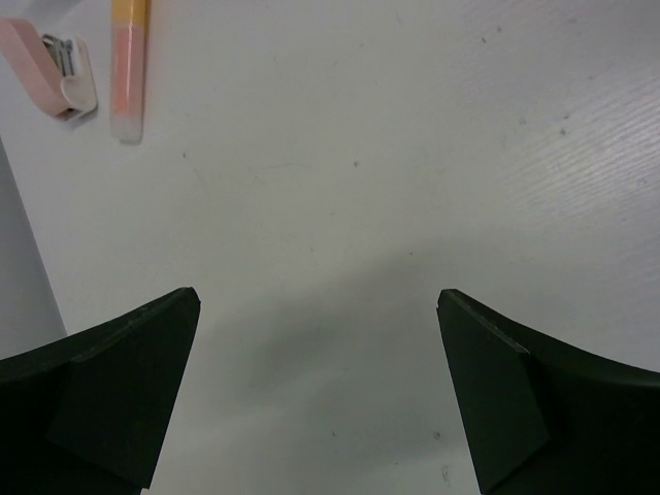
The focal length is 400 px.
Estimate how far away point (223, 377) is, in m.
0.269
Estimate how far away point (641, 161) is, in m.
0.171
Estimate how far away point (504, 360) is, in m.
0.094
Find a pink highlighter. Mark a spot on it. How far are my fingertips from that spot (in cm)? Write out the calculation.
Where the fingertips would meet: at (316, 297), depth ≈ 14.9 cm
Pink highlighter: at (127, 64), depth ≈ 27.0 cm
Ahead = object depth − fingertip depth = 27.0 − 14.9 = 12.1 cm
Right of the fingertips ≈ -13.3 cm
Down from the fingertips ≈ -14.4 cm
Straight-line distance = √(ahead² + right² + down²) = √(12.1² + (-13.3)² + (-14.4)²) = 23.0 cm
